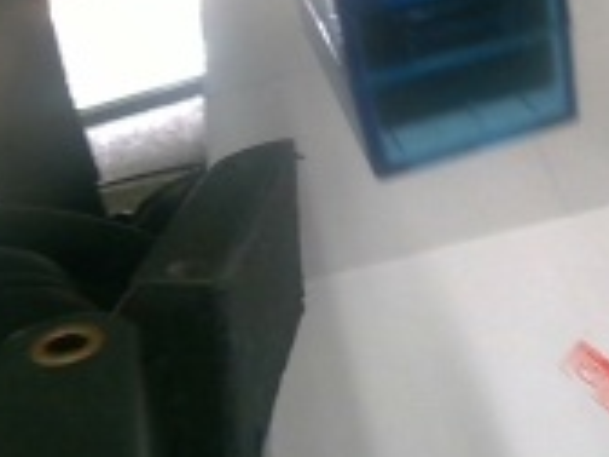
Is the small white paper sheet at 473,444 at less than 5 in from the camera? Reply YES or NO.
NO

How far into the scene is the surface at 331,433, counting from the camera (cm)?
20.8 cm

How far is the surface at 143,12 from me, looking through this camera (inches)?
53.0 in

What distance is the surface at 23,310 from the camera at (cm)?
25.9 cm

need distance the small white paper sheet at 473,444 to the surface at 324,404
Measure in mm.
41 mm

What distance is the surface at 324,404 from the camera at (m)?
0.213 m

